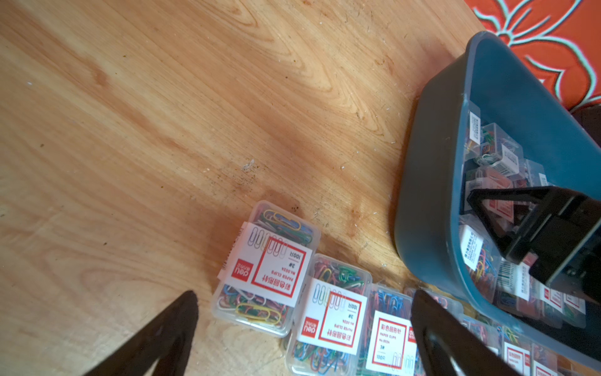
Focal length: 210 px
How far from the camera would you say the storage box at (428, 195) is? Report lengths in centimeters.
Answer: approximately 17.1 centimeters
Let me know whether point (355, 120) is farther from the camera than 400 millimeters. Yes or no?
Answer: no
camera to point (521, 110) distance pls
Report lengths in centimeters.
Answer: approximately 24.8 centimeters
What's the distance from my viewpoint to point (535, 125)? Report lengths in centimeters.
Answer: approximately 25.9 centimeters
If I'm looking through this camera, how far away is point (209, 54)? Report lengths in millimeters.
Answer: approximately 167 millimeters
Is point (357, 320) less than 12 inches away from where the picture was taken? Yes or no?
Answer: yes
